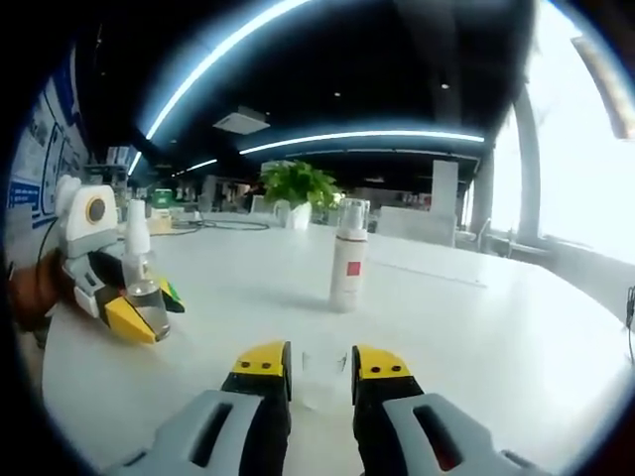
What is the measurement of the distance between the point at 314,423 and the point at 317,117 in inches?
154.63

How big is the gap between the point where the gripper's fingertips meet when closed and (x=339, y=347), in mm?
49

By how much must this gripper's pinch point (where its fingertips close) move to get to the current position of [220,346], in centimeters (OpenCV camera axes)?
(-9.7, 2.8, 1.4)

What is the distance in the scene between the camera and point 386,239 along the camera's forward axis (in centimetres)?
91.5

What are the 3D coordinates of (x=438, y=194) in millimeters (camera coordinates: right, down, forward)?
(2477, -1105, 4089)

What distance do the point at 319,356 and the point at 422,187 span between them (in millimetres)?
5437

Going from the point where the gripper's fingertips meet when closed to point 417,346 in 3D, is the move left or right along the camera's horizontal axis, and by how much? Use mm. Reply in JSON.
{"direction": "right", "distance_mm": 74}

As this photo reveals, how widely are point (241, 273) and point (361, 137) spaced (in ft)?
13.78

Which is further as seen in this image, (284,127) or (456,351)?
(284,127)

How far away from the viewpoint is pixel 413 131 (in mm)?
3141

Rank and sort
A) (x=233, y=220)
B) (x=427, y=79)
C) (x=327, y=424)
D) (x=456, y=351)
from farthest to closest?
(x=427, y=79), (x=233, y=220), (x=456, y=351), (x=327, y=424)

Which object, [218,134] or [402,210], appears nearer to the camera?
[402,210]

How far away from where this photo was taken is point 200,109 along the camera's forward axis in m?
2.67

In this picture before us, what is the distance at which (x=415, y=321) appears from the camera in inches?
8.47

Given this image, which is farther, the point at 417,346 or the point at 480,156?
the point at 480,156

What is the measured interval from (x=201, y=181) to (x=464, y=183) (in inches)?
252.10

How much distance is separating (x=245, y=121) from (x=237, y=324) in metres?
4.06

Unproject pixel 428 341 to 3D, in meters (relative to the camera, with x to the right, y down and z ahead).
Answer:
(0.100, 0.095, 0.173)

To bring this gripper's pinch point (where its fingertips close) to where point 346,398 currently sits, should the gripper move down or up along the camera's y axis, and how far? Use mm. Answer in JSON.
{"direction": "down", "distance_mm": 41}

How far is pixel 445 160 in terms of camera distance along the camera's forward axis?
3967mm

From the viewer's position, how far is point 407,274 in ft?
1.34

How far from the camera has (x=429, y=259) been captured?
1.858ft

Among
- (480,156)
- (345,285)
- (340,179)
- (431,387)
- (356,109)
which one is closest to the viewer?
(431,387)

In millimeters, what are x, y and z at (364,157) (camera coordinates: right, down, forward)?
(925, -2094, 4659)

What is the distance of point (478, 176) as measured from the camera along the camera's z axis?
380.0 cm

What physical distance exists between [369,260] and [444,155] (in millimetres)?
4717

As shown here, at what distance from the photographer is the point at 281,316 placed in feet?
0.68
